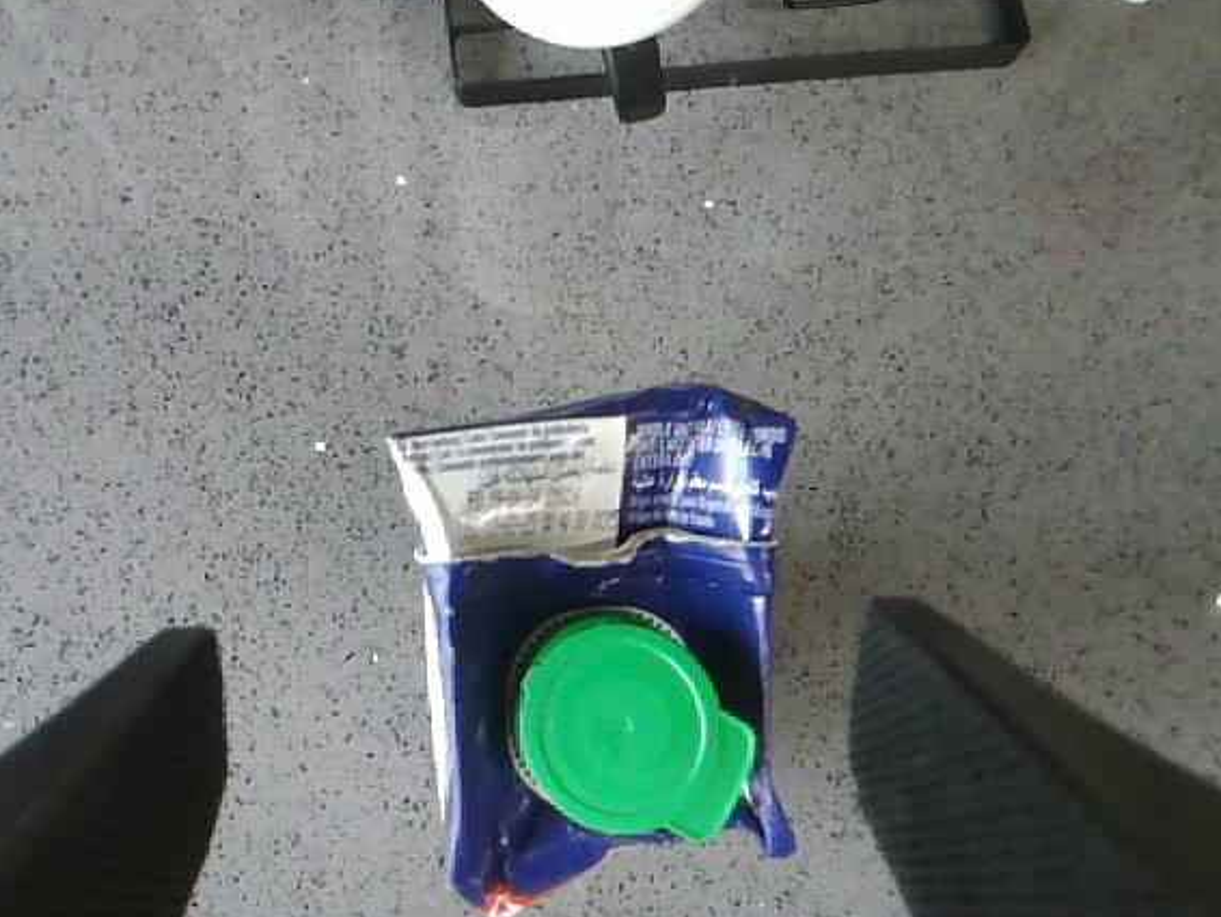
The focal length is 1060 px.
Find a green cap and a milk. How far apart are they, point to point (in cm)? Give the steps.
Green cap: pixel (620, 728), depth ≈ 16.9 cm
Milk: pixel (598, 674), depth ≈ 17.1 cm
Gap in the image plane ≈ 0.9 cm
Depth gap = 17.1 − 16.9 = 0.2 cm
Total distance = √(gap in the image plane² + depth gap²) = √(0.9² + 0.2²) = 0.9 cm
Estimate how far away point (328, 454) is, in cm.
38.2
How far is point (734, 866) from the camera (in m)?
0.351
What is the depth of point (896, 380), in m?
0.401
